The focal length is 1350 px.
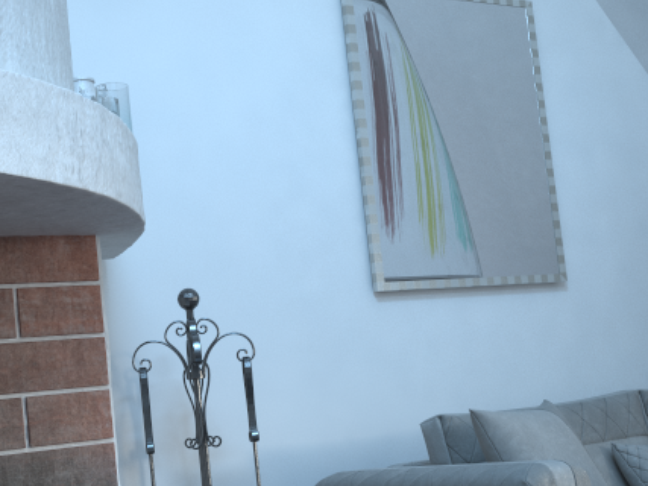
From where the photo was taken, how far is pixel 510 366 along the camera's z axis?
207 inches

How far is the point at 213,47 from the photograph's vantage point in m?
4.74

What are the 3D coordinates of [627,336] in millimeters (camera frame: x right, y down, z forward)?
(1291, 397, 5657)

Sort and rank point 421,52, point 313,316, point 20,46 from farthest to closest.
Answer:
1. point 421,52
2. point 313,316
3. point 20,46

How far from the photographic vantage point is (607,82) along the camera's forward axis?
19.2 feet

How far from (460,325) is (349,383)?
0.57 m

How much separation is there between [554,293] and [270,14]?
163 centimetres

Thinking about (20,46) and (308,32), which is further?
(308,32)

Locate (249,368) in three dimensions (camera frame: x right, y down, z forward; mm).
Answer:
(-226, 384, 4136)

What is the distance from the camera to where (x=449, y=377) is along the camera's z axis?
509 centimetres

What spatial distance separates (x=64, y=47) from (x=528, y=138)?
244 centimetres

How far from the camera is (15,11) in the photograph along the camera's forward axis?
321 cm

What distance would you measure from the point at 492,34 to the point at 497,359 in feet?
4.34

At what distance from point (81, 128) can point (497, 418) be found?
5.32 feet

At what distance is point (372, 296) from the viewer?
495 cm

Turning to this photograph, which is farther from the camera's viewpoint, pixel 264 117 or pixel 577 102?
pixel 577 102

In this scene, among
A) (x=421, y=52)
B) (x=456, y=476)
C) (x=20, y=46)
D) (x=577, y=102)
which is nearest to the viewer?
(x=20, y=46)

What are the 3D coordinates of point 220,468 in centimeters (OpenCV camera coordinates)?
(-34, 75, 449)

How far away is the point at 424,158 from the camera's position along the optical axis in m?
5.15

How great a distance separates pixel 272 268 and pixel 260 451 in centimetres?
64

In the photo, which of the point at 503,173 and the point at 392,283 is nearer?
the point at 392,283

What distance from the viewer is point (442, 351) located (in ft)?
16.7

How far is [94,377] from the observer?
3697mm
